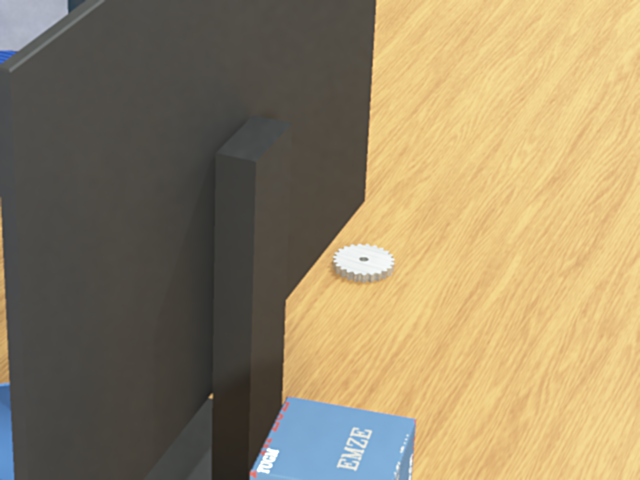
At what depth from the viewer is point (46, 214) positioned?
904 mm

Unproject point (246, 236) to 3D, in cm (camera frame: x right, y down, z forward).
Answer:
(-4.3, -0.2, 111.0)

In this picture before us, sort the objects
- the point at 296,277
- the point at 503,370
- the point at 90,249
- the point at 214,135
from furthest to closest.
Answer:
1. the point at 503,370
2. the point at 296,277
3. the point at 214,135
4. the point at 90,249

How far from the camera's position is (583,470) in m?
1.312

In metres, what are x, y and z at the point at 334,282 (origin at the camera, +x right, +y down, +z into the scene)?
(0.012, 0.034, 1.519)

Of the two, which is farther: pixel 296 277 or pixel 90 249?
pixel 296 277

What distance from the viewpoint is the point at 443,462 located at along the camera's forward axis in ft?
4.311

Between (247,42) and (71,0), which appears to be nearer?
(247,42)

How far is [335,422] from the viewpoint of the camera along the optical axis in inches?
40.41

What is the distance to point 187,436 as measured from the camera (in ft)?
4.303

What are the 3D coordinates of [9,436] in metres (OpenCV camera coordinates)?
(-0.213, 0.135, 1.314)

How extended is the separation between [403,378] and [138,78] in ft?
1.620

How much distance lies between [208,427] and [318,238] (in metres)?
0.151

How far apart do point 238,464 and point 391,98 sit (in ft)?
2.291

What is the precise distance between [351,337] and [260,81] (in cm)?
35.7

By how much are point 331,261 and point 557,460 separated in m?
0.306

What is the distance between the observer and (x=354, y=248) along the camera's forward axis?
1553 mm

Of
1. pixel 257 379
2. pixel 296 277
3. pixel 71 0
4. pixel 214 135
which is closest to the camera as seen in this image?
pixel 214 135

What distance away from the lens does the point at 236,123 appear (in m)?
1.117

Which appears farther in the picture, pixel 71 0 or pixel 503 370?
pixel 71 0

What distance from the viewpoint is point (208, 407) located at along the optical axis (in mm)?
1343

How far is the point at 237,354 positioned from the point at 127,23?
27.6cm

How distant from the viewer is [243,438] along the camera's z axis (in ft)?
3.871
